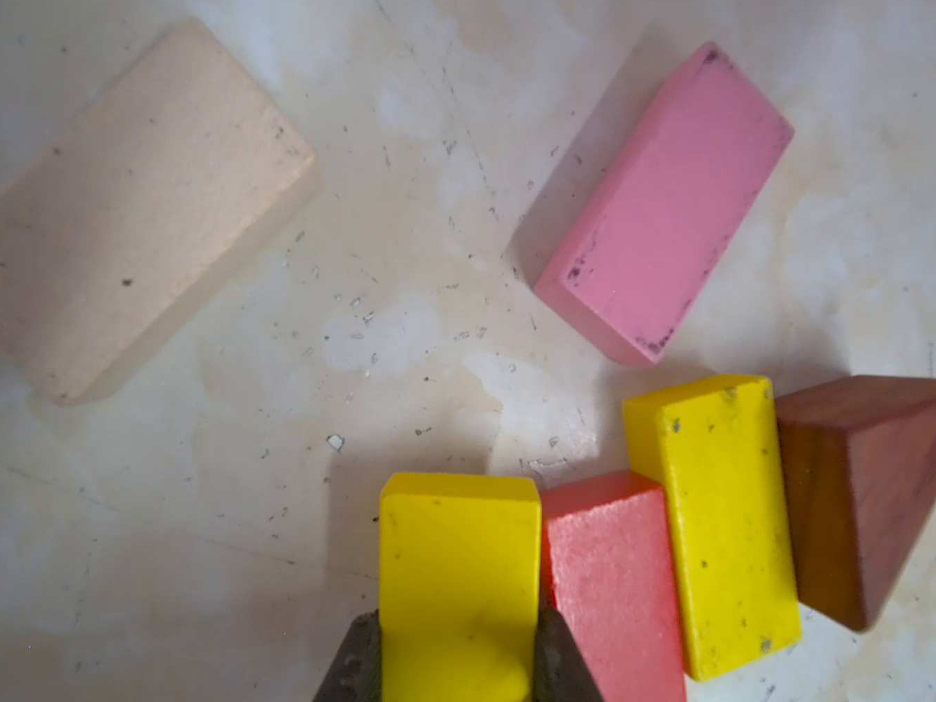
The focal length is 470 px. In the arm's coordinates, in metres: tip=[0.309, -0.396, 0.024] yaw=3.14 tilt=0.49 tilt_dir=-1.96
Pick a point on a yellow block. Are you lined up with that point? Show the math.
Yellow block: at (458, 597)
Where the gripper would land: (447, 642)
Offset right in the picture ≈ 0.000 m
Offset up in the picture ≈ 0.013 m
Picture right, in the arm's axes = (cos(yaw), sin(yaw)) = (cos(3.14), sin(3.14)) = (-1.000, 0.002)
Picture up, in the arm's axes = (-sin(yaw), cos(yaw)) = (-0.002, -1.000)
Move = offset right × picture right + offset up × picture up = 0.000 × (-1.000, 0.002) + 0.013 × (-0.002, -1.000) = (0.000, -0.013) m
Goal = tip + move = (0.309, -0.396) + (0.000, -0.013) = (0.309, -0.409) m
Length of the move = √(0.000² + (-0.013)²) = 0.013 m
Lined up (within 0.02 m)? 0.013 < 0.02, so yes
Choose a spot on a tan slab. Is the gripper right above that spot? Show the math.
Tan slab: at (101, 249)
Where the gripper would land: (447, 642)
Offset right in the picture ≈ -0.060 m
Offset up in the picture ≈ 0.072 m
Picture right, in the arm's axes = (cos(yaw), sin(yaw)) = (cos(3.14), sin(3.14)) = (-1.000, 0.002)
Picture up, in the arm's axes = (-sin(yaw), cos(yaw)) = (-0.002, -1.000)
Move = offset right × picture right + offset up × picture up = -0.060 × (-1.000, 0.002) + 0.072 × (-0.002, -1.000) = (0.060, -0.072) m
Goal = tip + move = (0.309, -0.396) + (0.060, -0.072) = (0.369, -0.468) m
Length of the move = √(0.060² + (-0.072)²) = 0.094 m
Lined up (within 0.02 m)? 0.094 ≥ 0.02, so no
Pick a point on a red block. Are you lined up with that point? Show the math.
Red block: at (607, 530)
Where the gripper would land: (447, 642)
Offset right in the picture ≈ 0.033 m
Offset up in the picture ≈ 0.021 m
Picture right, in the arm's axes = (cos(yaw), sin(yaw)) = (cos(3.14), sin(3.14)) = (-1.000, 0.002)
Picture up, in the arm's axes = (-sin(yaw), cos(yaw)) = (-0.002, -1.000)
Move = offset right × picture right + offset up × picture up = 0.033 × (-1.000, 0.002) + 0.021 × (-0.002, -1.000) = (-0.033, -0.021) m
Goal = tip + move = (0.309, -0.396) + (-0.033, -0.021) = (0.276, -0.417) m
Length of the move = √((-0.033)² + (-0.021)²) = 0.039 m
Lined up (within 0.02 m)? 0.039 ≥ 0.02, so no
